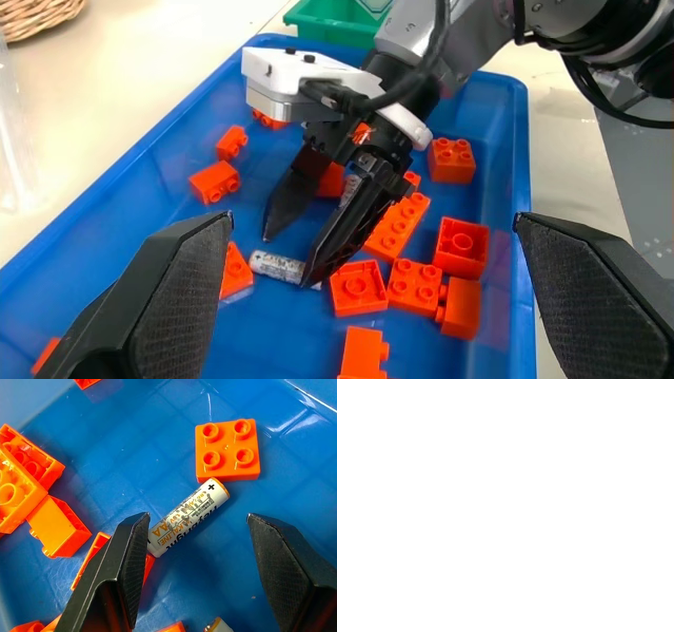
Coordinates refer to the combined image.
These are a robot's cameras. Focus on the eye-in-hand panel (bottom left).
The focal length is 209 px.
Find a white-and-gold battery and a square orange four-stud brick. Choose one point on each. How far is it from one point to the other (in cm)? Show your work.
White-and-gold battery: at (187, 517), depth ≈ 10.2 cm
Square orange four-stud brick: at (226, 450), depth ≈ 10.9 cm
Difference in the image plane ≈ 4.1 cm
Depth difference = 10.9 - 10.2 = 0.7 cm
Total distance = √(difference in the image plane² + depth difference²) = √(4.1² + 0.7²) = 4.2 cm
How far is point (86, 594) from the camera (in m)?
0.057
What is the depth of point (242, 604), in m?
0.094
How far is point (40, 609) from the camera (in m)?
0.117
